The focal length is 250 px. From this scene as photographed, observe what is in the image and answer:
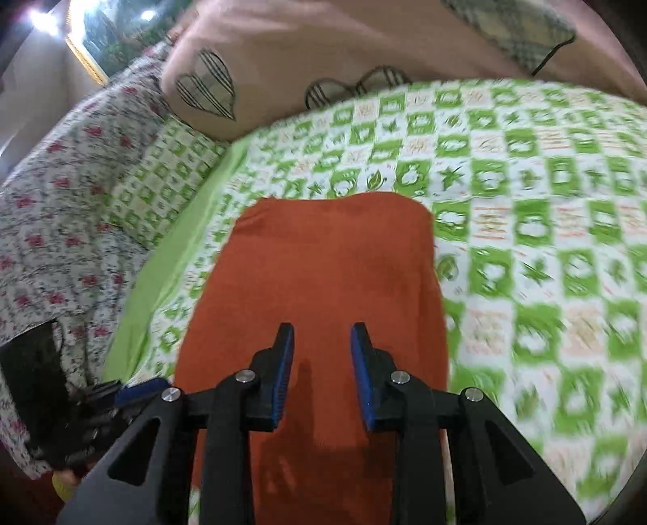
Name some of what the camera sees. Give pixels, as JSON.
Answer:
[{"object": "floral blanket", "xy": [61, 202]}]

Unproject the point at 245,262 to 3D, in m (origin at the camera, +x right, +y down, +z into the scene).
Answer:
(-0.074, -0.005, 0.234)

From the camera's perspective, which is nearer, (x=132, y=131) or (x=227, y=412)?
(x=227, y=412)

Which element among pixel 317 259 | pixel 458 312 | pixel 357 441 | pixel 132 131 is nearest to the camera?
pixel 357 441

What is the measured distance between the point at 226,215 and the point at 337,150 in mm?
210

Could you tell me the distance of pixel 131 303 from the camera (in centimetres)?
43.5

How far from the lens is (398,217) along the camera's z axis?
0.168m

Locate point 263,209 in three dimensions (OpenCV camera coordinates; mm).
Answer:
(-64, -66, 268)

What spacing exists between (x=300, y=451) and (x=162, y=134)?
0.733 m

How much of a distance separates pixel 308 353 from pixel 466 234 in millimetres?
157

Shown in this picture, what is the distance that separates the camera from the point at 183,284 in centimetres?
36.5

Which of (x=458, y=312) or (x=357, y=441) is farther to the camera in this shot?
(x=458, y=312)

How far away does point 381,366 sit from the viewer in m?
0.087

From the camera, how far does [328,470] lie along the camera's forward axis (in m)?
0.108

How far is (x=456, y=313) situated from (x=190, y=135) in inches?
26.96

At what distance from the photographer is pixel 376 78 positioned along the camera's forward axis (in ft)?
0.976

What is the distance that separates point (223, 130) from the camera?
525mm

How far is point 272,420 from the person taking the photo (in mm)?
64
